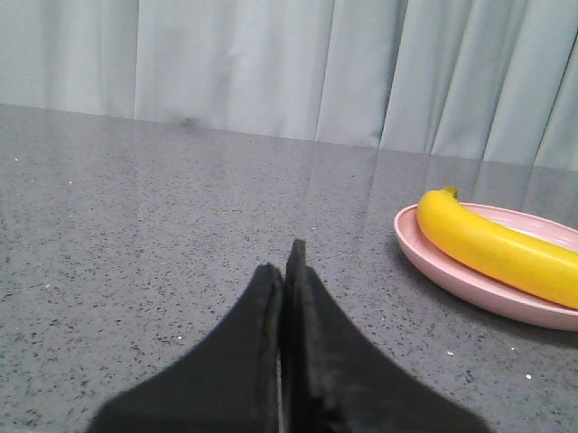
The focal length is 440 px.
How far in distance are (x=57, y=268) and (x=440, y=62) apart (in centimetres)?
66.7

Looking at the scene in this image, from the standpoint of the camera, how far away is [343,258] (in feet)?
1.210

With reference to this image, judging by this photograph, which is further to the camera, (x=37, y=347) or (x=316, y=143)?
(x=316, y=143)

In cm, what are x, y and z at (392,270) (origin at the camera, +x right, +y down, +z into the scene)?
(8.3, 6.0, 35.9)

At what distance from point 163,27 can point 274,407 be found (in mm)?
747

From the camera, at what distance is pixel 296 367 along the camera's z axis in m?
0.087

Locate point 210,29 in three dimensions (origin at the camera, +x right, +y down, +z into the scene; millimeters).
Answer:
(-129, -273, 726)

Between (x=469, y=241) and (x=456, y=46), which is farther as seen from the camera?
(x=456, y=46)

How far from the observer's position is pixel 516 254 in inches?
13.01

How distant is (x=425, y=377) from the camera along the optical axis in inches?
9.62

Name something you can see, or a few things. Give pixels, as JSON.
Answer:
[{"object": "plate", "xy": [452, 271]}]

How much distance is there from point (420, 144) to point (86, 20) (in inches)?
23.50

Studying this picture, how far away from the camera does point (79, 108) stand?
2.504ft

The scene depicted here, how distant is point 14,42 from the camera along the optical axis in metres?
0.720

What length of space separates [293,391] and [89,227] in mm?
325

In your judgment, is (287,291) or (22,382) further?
(22,382)

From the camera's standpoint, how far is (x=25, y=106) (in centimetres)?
76.6

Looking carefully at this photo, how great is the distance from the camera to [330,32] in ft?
2.400
